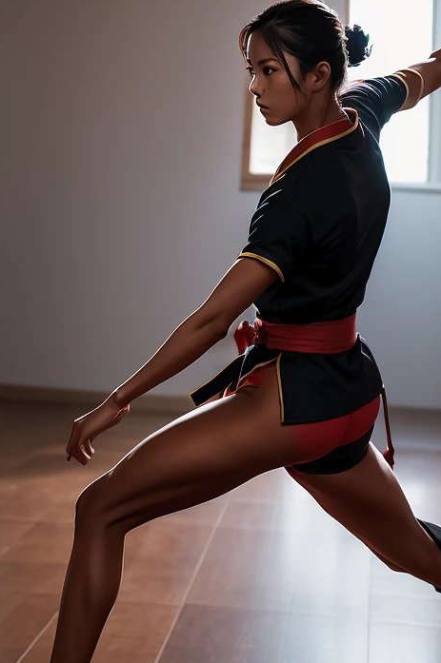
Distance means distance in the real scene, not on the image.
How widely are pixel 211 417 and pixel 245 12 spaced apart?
14.1 ft

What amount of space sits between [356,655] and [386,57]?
16.9 feet

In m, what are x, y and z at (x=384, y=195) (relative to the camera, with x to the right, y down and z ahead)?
(0.26, -0.22, 1.47)

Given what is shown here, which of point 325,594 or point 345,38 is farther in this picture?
point 325,594

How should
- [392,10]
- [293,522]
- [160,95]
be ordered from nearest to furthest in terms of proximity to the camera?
[293,522]
[160,95]
[392,10]

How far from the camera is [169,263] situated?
5.37 m

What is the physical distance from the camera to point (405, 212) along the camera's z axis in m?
5.47

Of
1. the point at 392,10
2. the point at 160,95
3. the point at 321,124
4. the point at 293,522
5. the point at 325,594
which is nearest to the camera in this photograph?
the point at 321,124

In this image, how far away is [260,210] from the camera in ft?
4.51

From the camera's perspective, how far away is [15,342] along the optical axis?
5.48 meters

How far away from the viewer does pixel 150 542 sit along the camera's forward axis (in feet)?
9.29

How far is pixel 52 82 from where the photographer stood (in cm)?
537

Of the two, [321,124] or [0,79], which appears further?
[0,79]

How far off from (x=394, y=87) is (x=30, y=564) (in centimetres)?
160

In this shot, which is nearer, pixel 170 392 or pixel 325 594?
pixel 325 594

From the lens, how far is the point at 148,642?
81.9 inches

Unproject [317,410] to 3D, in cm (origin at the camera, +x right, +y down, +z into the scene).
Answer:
(15, 12, 143)

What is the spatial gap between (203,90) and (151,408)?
1.84 m

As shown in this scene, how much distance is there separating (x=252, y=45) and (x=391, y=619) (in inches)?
57.8

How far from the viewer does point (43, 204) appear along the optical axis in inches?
213

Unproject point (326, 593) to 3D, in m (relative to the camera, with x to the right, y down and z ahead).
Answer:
(0.27, 0.68, 2.44)

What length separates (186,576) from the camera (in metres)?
2.52

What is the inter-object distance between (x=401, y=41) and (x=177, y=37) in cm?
190
